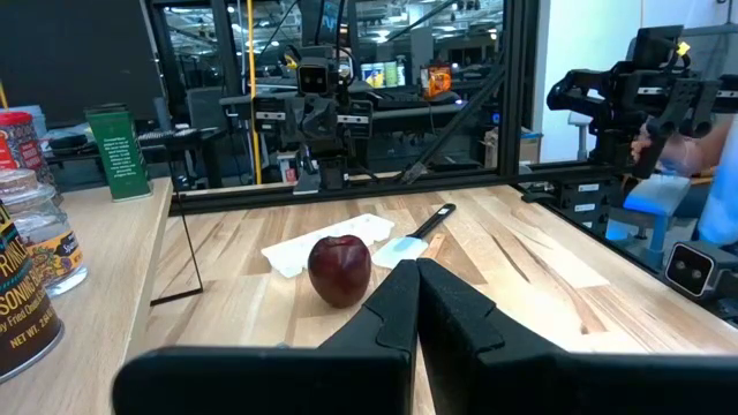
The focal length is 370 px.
distance the point at (128, 329) to the point at (556, 268) (centimeters) = 47
the point at (166, 134) to the point at (510, 107) depth separation (centimeters) = 138
closer to camera (the point at (556, 268) vs the point at (567, 153)) = point at (556, 268)
lens-to-point at (128, 329) distance (centimeters) = 15
